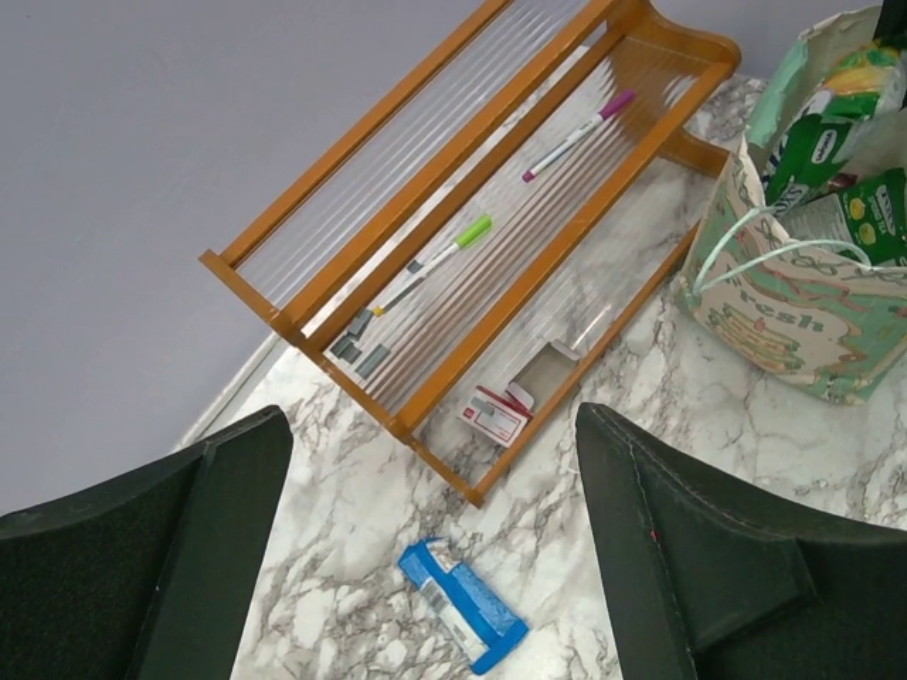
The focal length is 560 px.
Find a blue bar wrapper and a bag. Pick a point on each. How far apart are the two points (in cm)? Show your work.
Blue bar wrapper: pixel (479, 622), depth ≈ 50.0 cm
Bag: pixel (817, 318), depth ≈ 40.5 cm
Gap in the image plane ≈ 36.5 cm
Depth gap = 50.0 - 40.5 = 9.5 cm
Distance = sqrt(gap in the image plane^2 + depth gap^2) = sqrt(36.5^2 + 9.5^2) = 37.7 cm
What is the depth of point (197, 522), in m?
0.096
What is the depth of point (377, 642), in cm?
53.3
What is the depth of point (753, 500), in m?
0.081
